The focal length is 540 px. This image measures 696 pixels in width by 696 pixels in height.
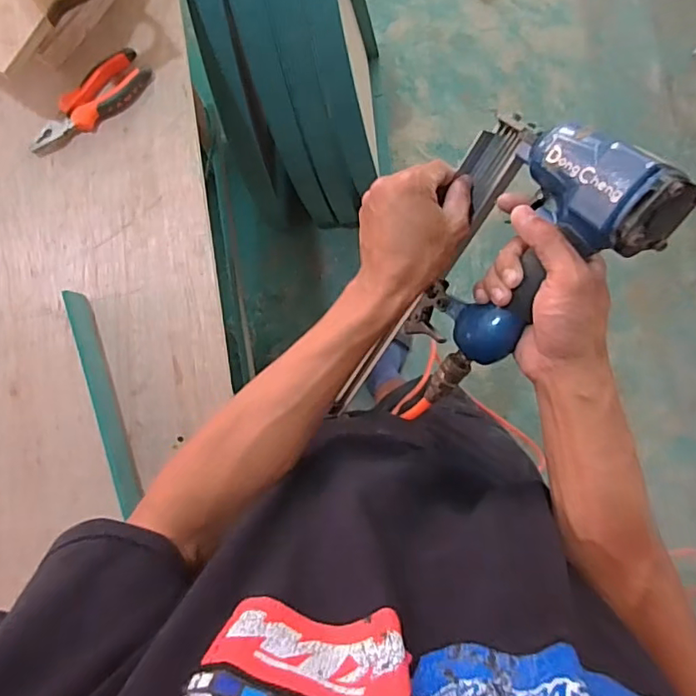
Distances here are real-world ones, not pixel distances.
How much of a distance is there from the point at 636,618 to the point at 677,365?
1292mm

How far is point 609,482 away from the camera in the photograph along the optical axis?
40.2cm

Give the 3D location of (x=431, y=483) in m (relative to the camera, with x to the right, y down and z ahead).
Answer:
(0.058, 0.096, 0.421)

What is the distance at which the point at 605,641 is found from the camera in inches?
12.58

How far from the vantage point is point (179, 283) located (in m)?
0.633

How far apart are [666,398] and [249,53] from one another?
135.7 centimetres

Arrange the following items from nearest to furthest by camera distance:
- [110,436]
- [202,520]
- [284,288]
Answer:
[202,520] < [110,436] < [284,288]

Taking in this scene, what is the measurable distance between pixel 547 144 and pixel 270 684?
37.3 cm

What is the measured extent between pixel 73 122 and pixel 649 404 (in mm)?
1521

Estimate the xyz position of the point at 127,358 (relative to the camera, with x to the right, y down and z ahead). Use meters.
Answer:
(-0.269, 0.011, 0.627)

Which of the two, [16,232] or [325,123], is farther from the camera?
[325,123]

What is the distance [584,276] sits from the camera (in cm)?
38.8

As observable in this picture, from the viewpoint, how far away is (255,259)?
1414 mm

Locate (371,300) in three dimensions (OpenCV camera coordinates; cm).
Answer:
(1.6, -3.8, 41.5)

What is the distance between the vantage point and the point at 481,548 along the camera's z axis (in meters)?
0.345

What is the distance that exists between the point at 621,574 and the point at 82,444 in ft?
1.782

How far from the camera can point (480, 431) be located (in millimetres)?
609

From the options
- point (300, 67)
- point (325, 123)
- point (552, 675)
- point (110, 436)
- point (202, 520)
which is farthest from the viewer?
point (325, 123)

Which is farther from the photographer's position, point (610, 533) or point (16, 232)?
point (16, 232)

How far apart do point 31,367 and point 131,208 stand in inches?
9.11

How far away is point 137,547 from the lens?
33.3 cm

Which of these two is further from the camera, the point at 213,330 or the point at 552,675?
the point at 213,330

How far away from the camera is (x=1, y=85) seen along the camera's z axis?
23.78 inches
